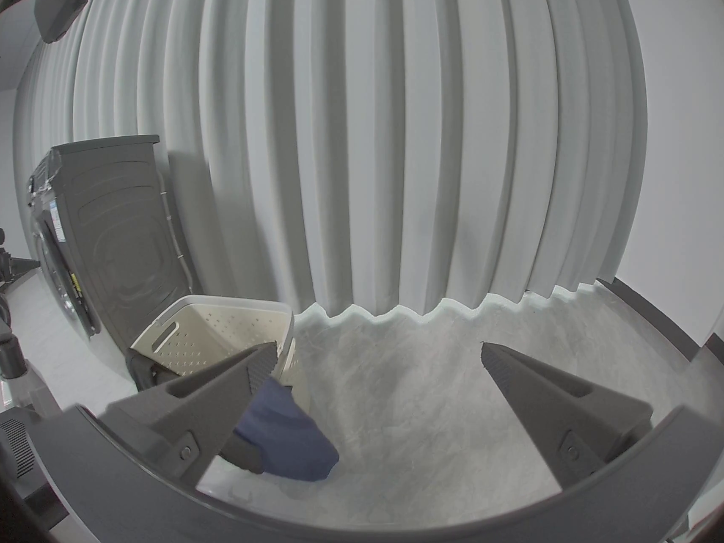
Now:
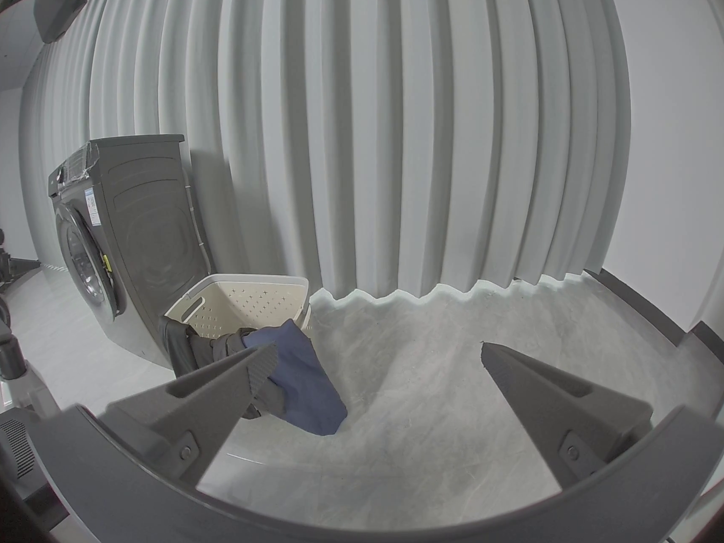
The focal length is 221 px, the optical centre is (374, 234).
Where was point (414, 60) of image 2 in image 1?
[418, 46]
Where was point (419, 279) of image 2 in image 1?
[422, 294]
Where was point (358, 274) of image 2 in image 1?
[354, 288]
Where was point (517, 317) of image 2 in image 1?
[529, 336]
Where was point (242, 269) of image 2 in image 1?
[228, 281]
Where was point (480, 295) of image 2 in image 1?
[489, 311]
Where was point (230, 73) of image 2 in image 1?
[210, 66]
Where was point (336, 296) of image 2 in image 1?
[330, 313]
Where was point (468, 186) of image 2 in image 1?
[479, 190]
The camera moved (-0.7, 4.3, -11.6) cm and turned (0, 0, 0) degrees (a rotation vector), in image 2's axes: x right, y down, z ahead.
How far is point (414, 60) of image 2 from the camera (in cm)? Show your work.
In image 1: (418, 46)
Lens distortion: too large to triangulate
Estimated depth: about 71.0 cm
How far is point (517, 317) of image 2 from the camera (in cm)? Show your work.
In image 1: (529, 336)
Lens distortion: too large to triangulate
Estimated depth: about 86.9 cm
